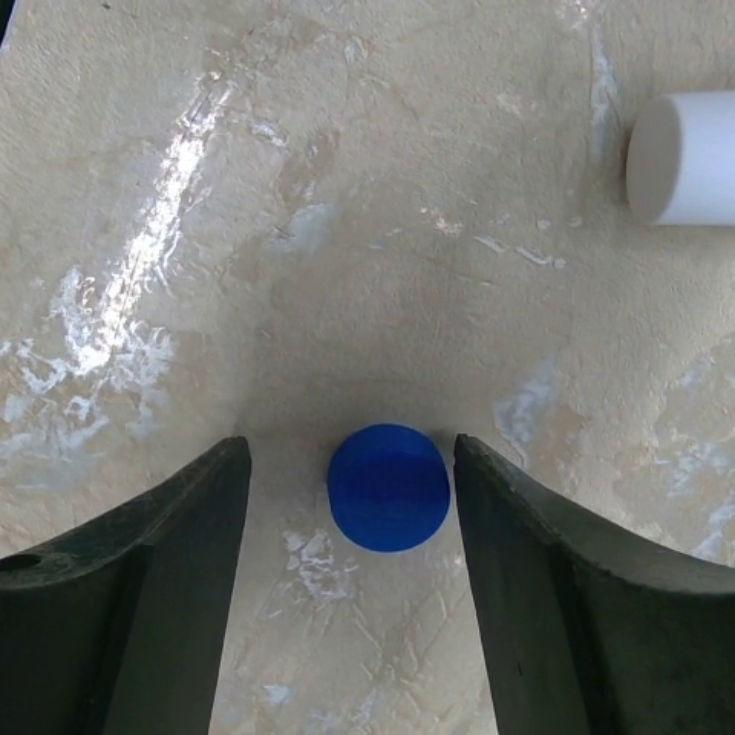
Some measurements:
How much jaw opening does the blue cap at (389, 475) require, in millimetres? Best guess: 29mm.
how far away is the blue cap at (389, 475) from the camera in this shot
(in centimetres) Looks like 14.1cm.
